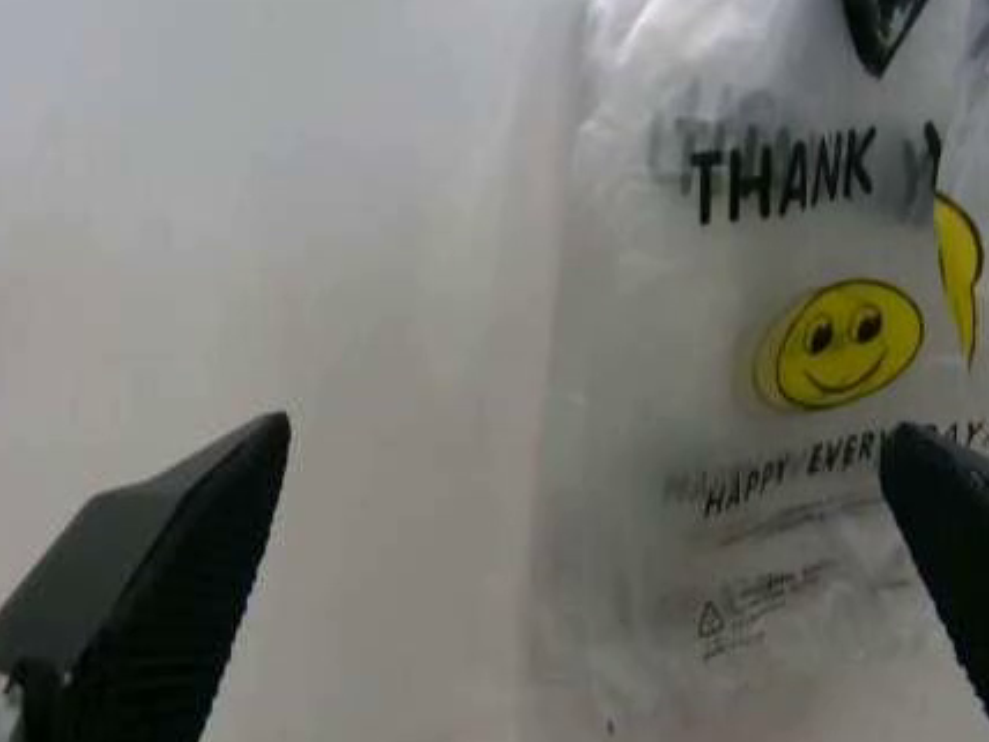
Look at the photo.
| width (the yellow smiley located at column 853, row 336) | 6.7 centimeters. |
| the yellow smiley located at column 853, row 336 distance to camera | 47.2 centimeters. |
| depth of the bag located at column 754, row 320 | 43.2 centimeters. |
